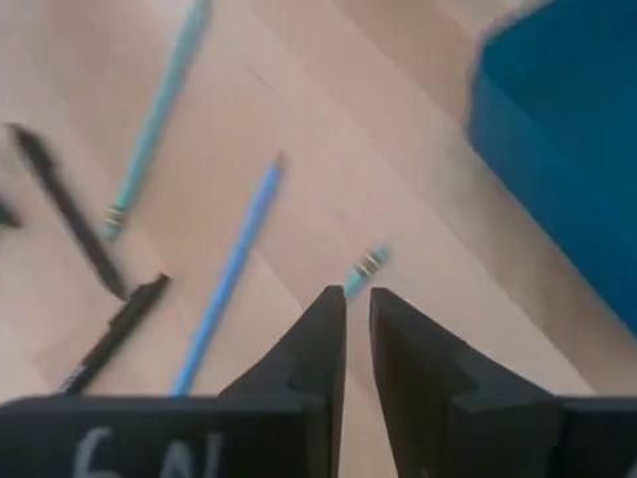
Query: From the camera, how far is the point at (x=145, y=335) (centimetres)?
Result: The camera is 24.6 cm from the point at (x=145, y=335).
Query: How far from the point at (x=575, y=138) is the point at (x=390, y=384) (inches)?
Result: roughly 8.8 in
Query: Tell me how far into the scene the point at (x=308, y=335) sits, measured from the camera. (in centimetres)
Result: About 7.6 cm.
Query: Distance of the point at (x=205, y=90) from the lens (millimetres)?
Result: Looks like 284 mm.
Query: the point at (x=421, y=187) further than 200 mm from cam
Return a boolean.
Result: True
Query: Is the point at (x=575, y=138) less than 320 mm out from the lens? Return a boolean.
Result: True
